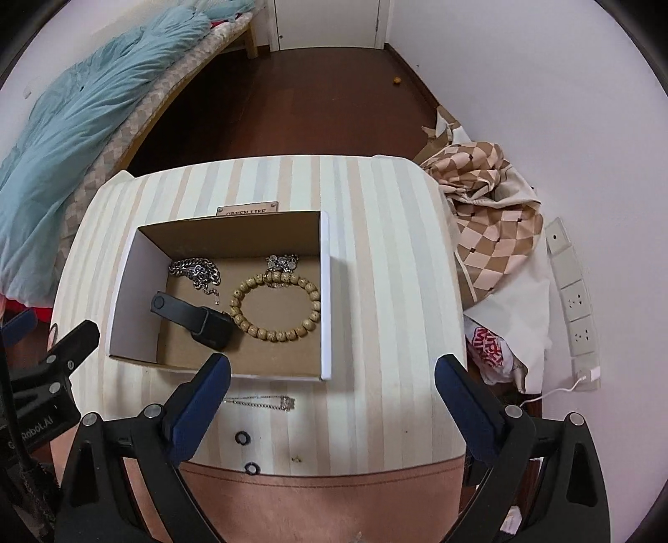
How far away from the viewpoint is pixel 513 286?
0.543m

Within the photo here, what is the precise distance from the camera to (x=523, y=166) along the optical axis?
555 millimetres

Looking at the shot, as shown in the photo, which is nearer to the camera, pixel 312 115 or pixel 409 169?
pixel 409 169

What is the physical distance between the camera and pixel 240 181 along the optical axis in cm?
28.6

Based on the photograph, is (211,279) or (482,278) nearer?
(211,279)

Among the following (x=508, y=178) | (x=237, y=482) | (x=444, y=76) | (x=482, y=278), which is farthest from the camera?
(x=444, y=76)

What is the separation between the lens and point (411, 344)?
221 millimetres

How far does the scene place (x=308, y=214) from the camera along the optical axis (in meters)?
0.189

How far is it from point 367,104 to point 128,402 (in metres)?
1.401

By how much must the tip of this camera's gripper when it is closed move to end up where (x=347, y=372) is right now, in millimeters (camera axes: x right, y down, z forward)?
(12, 39, 83)

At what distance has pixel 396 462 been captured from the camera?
7.18 inches

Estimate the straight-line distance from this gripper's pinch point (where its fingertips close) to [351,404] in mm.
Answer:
99

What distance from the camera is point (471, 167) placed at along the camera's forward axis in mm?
533

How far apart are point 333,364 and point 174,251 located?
0.192 metres

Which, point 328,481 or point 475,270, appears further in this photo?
point 475,270

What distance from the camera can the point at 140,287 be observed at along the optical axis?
18.9 centimetres

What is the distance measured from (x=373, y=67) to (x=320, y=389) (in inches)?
75.48

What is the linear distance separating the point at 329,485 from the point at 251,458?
73 mm

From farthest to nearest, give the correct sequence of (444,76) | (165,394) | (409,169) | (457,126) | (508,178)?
1. (444,76)
2. (457,126)
3. (508,178)
4. (409,169)
5. (165,394)

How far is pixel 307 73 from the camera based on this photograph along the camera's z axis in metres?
1.209

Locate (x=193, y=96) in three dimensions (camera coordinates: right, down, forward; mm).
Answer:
(-898, -1214, 1152)

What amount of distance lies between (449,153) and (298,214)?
571mm

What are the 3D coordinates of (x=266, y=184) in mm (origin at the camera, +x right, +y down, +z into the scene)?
(-78, -118, 283)

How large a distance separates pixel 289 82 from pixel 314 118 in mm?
483

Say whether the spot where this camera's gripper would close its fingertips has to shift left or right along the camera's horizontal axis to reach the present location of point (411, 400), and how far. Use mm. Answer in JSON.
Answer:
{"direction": "right", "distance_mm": 68}

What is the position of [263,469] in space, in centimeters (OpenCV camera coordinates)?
(-6.0, 16.3, 17.8)

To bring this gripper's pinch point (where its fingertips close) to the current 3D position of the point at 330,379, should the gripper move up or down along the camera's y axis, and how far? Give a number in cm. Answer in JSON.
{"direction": "down", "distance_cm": 4.5}
